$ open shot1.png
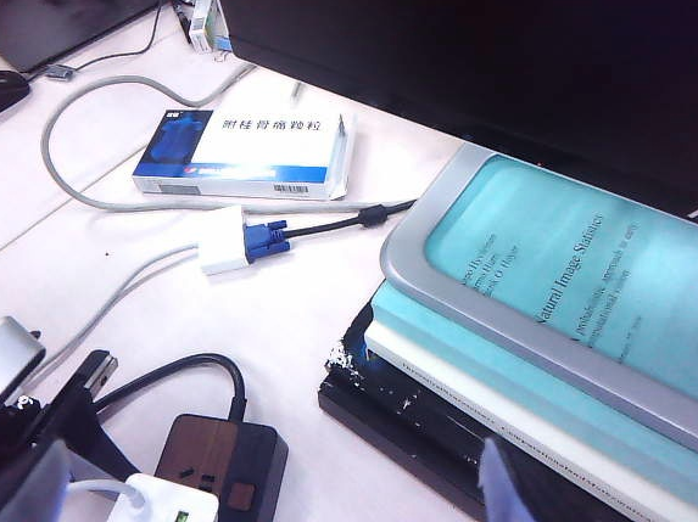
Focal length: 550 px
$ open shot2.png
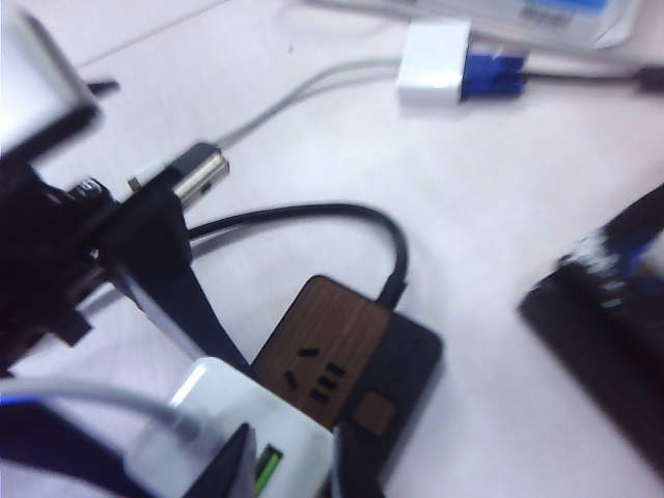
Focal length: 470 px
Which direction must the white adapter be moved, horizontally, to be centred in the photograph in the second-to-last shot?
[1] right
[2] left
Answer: [1]
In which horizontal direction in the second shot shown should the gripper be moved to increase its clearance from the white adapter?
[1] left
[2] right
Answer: [1]
